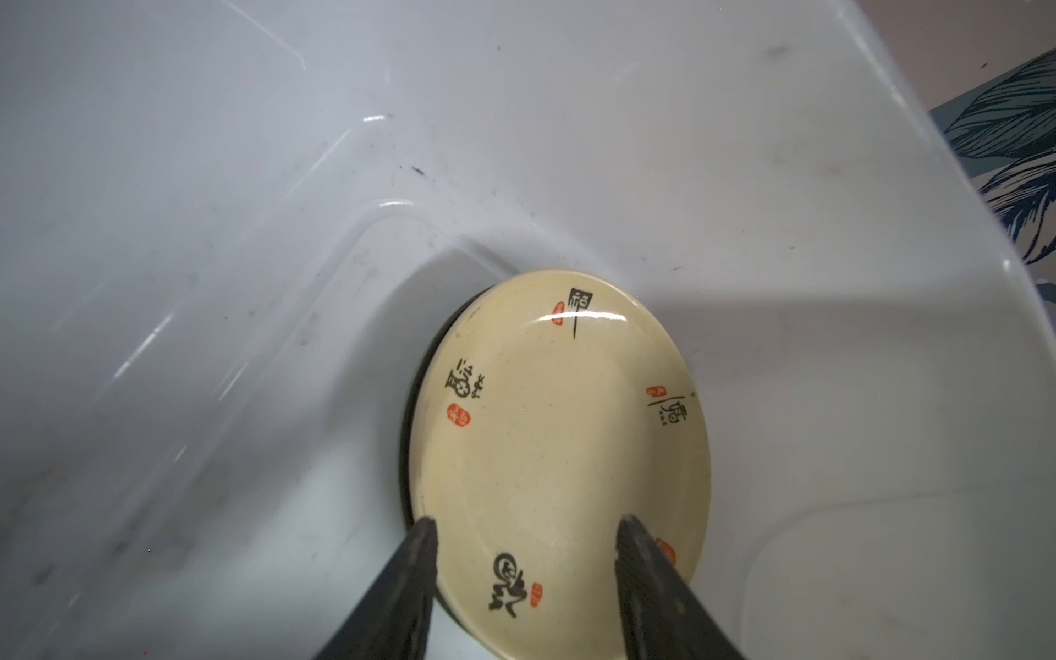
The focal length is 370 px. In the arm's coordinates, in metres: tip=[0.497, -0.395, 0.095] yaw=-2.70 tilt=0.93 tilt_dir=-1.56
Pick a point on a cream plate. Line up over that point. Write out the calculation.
Cream plate: pixel (559, 436)
Where the gripper would land: (453, 515)
Gap right in the picture ≈ 0.052 m
Gap up in the picture ≈ 0.028 m
Picture right, in the arm's axes = (cos(yaw), sin(yaw)) = (cos(-2.70), sin(-2.70)) = (-0.904, -0.427)
Picture up, in the arm's axes = (-sin(yaw), cos(yaw)) = (0.427, -0.904)
Move = gap right · picture right + gap up · picture up = 0.052 · (-0.904, -0.427) + 0.028 · (0.427, -0.904) = (-0.035, -0.048) m
Goal = tip + move = (0.497, -0.395) + (-0.035, -0.048) = (0.462, -0.443) m
Length of the move = √((-0.035)² + (-0.048)²) = 0.059 m
Lined up to begin with (within 0.02 m)? 0.059 ≥ 0.02, so no
